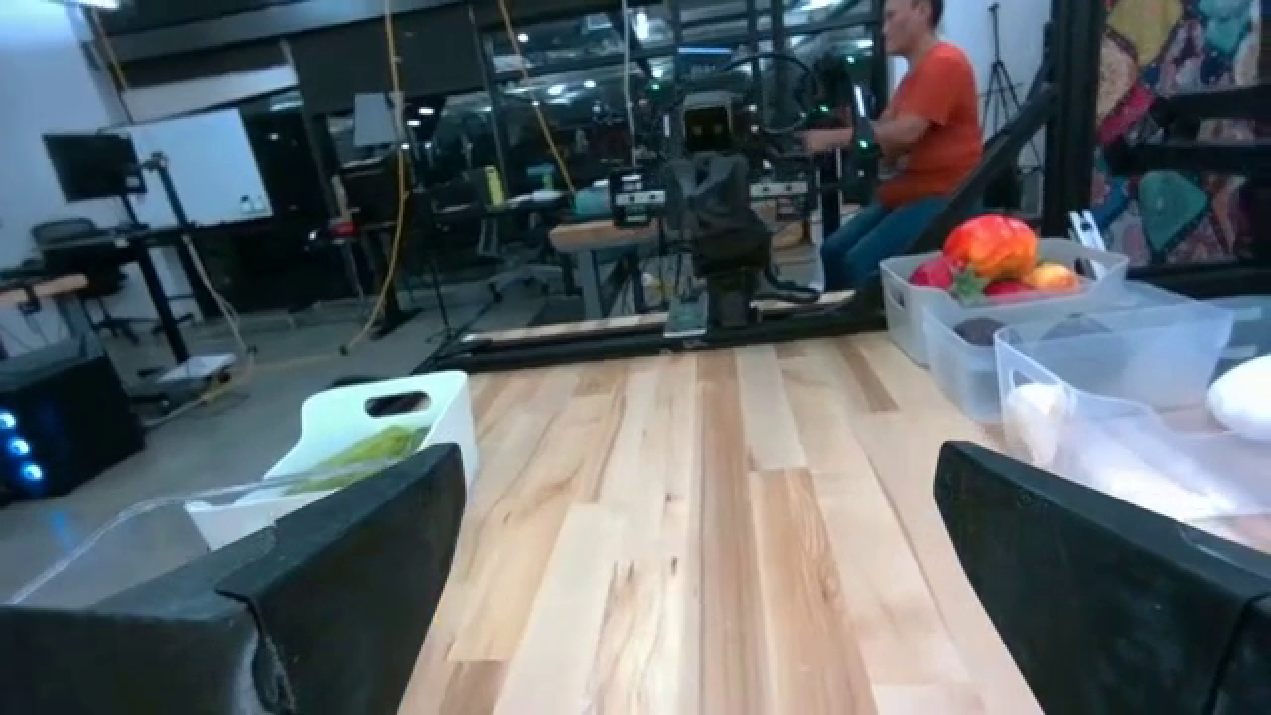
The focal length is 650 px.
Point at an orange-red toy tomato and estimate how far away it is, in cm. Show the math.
Position in the image: (989, 241)
Endpoints: (947, 239), (1035, 256)
Size in pixels = sqrt((1035 - 947)**2 + (256 - 239)**2) = 90 px
Actual size ~ 8.0 cm
Distance from the camera = focal length * actual size / size in pixels = 650 * 8.0 / 90 = 57.8 cm
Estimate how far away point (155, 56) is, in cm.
404.1
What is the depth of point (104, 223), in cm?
368.8
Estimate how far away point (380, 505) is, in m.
0.081
